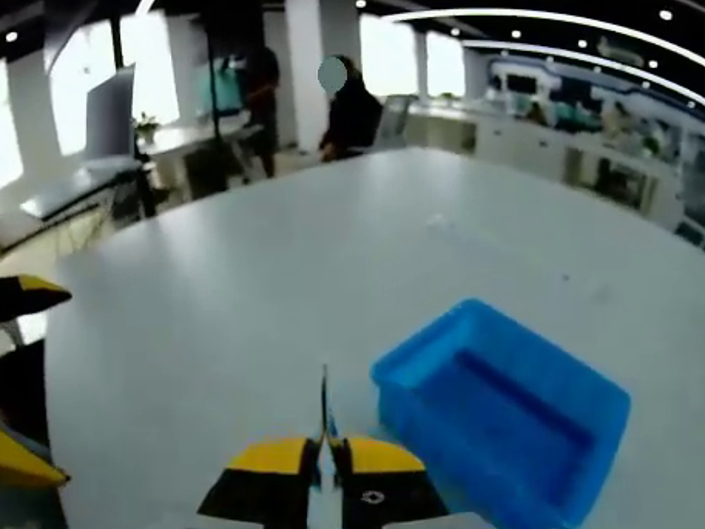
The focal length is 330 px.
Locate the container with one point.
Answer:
(503,414)

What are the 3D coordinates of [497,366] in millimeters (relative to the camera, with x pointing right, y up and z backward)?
(129, -87, -258)

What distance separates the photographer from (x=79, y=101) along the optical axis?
92.95 inches

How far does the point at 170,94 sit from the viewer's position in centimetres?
321.0

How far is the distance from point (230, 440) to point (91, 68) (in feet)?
13.874

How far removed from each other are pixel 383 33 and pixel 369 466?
548.8cm

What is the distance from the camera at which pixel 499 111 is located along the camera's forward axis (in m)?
4.344

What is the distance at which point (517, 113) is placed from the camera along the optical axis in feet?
13.685

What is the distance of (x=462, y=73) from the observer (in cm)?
534.4

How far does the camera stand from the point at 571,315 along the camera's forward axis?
325mm

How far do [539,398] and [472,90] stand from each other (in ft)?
21.231

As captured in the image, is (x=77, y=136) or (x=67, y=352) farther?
(x=77, y=136)

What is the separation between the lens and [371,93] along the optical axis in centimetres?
174.6

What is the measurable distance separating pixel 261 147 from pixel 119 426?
2461 mm

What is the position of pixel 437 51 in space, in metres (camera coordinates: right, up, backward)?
(1.615, 3.842, -4.880)

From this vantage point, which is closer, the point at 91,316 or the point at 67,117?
the point at 91,316

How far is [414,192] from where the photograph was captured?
2.212 ft

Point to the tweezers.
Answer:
(326, 414)
